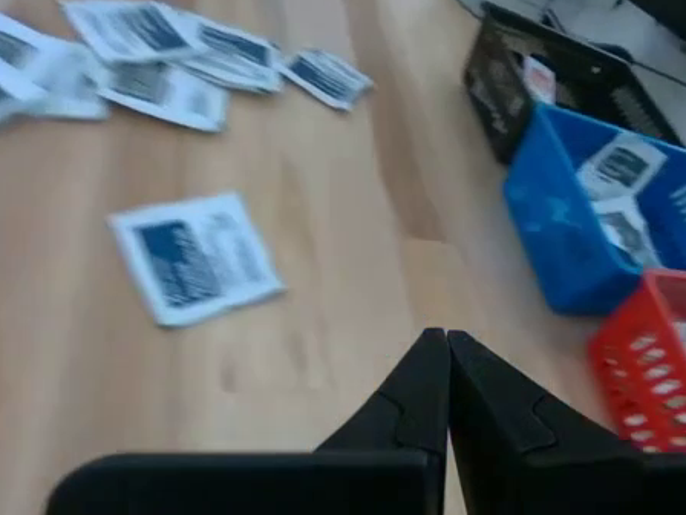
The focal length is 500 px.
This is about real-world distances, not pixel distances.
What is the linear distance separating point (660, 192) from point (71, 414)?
1.185 ft

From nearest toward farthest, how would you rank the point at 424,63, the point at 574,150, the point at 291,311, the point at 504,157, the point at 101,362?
the point at 101,362 → the point at 291,311 → the point at 574,150 → the point at 504,157 → the point at 424,63

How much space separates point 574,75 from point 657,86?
364.8cm

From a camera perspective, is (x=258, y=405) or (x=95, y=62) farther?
(x=95, y=62)

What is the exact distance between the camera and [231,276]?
19.9 centimetres

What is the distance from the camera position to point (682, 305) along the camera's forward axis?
0.782 feet

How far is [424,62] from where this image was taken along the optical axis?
362 mm

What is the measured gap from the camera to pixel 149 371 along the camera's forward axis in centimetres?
16.8

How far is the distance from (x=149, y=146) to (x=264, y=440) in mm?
133

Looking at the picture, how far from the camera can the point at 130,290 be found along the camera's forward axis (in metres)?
0.182

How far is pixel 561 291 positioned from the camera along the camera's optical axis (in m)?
0.247

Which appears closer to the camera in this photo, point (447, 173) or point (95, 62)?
point (95, 62)

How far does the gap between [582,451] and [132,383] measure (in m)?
0.144

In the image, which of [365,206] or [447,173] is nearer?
[365,206]

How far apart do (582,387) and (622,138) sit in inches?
6.21

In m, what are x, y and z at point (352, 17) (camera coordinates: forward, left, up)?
(0.358, -0.008, 0.171)

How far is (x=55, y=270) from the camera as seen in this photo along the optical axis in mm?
176

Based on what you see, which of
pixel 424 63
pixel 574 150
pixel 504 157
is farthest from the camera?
pixel 424 63

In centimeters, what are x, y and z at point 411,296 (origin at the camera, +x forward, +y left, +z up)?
(22.8, -3.2, -1.8)

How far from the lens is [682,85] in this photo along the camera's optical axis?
349.1cm

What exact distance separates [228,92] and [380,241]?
0.108 metres

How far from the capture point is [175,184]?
215 mm

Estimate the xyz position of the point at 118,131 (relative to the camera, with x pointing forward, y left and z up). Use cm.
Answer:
(22.0, 9.3, 5.3)
